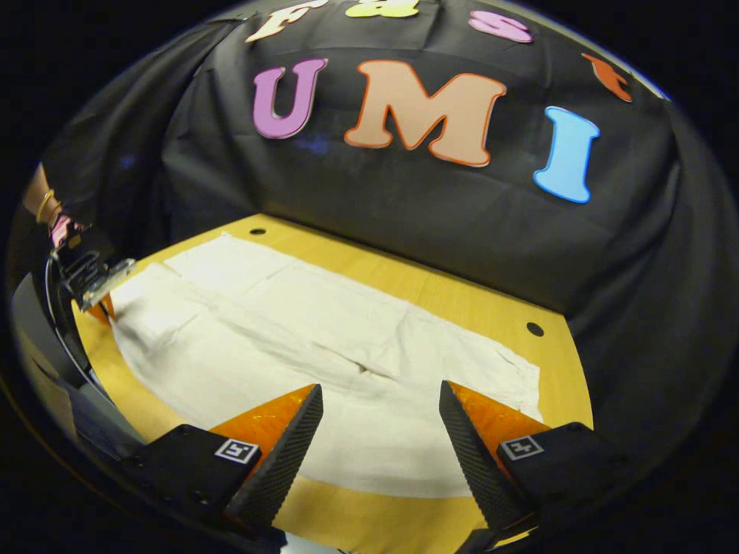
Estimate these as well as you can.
| point (514, 116) z distance from camera | 39.8 cm |
| point (466, 150) z distance from camera | 48.3 cm |
| point (393, 339) z distance from camera | 41.5 cm |
| point (439, 205) z distance from camera | 57.4 cm |
| point (529, 182) z distance from camera | 47.0 cm |
| point (286, 145) z distance from camera | 57.3 cm |
